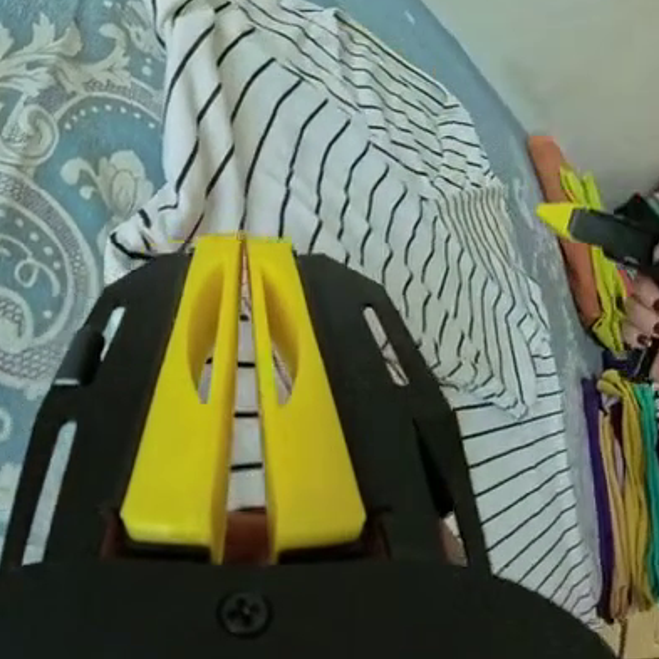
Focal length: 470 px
### Would you say point 562,472 sits under 0.3 m away from the camera?
No.

### Can you tell how far point 591,36 is from the camera, in meters?
0.942 m.

### Along the viewing direction, how far away is point 597,143, in meters?
1.306 m.

